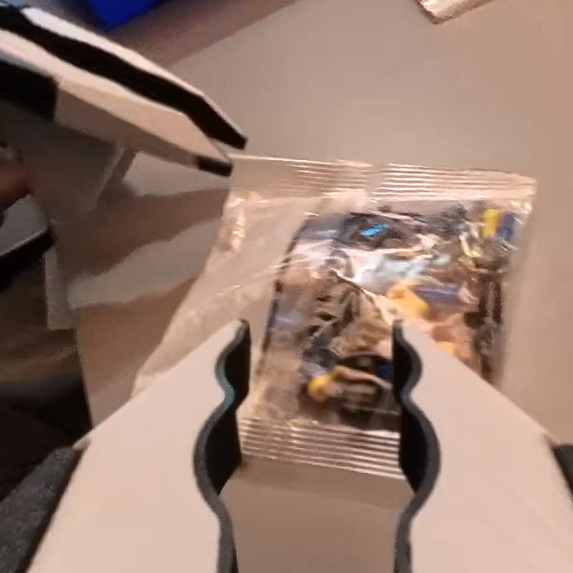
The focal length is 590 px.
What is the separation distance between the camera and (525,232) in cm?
22.8

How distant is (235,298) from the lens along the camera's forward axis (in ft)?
0.802

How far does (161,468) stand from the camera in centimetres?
8.8

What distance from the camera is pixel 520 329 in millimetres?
199

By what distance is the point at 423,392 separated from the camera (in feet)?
0.342

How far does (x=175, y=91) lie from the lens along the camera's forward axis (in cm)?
27.5
